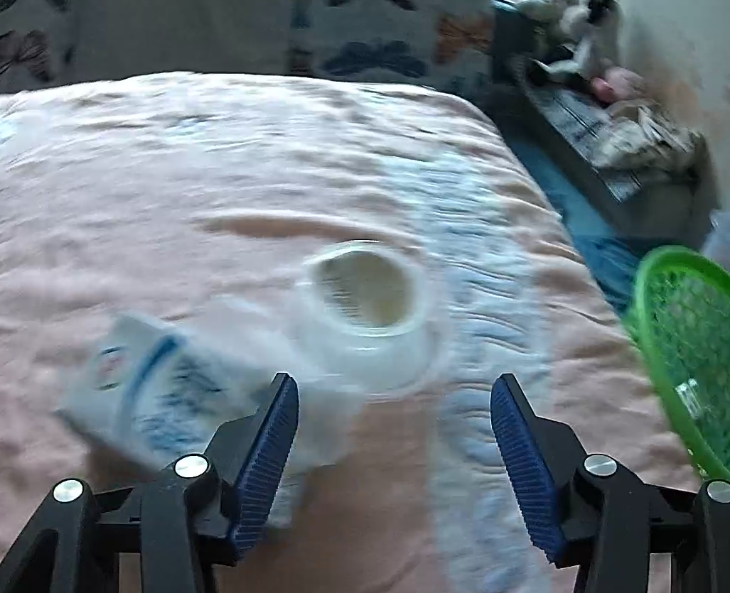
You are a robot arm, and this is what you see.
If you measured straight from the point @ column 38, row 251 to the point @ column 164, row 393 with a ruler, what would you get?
18.2 cm
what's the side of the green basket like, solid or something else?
Open lattice with holes
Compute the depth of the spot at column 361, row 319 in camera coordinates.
23.2 cm
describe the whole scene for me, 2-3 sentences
A gripper with black jaws and blue ribbed pads reaches over a soft surface covered in pinkish fabric with a pale blue patterned strip. A whitish round open container and a blurry white and blue packet sit on the fabric. A green basket is at the right, with soft toys and cloth piled in the far corner.
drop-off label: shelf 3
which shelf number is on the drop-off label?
The label says shelf 3.
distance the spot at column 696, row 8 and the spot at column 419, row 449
127.1 cm
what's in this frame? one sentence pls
A two-jawed gripper is over a pinkish cloth-covered surface with a whitish round container and a white and blue packet on it.
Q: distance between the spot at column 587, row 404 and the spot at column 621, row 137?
88.3 cm
